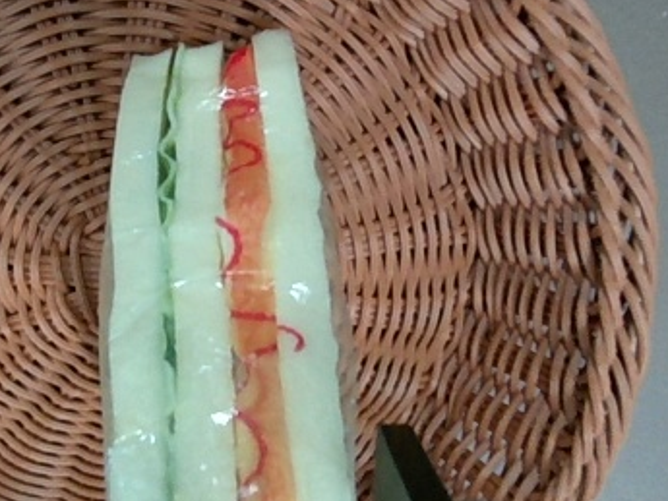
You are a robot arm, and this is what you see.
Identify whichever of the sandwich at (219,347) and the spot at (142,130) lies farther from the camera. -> the spot at (142,130)
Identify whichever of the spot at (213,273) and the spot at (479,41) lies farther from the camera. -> the spot at (479,41)
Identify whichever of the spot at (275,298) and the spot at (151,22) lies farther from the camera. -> the spot at (151,22)
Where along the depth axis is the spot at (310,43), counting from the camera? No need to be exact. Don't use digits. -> nine inches
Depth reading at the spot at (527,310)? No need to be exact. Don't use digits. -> nine inches
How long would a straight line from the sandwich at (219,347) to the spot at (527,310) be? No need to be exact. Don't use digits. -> five inches
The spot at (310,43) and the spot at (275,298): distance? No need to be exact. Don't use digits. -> four inches
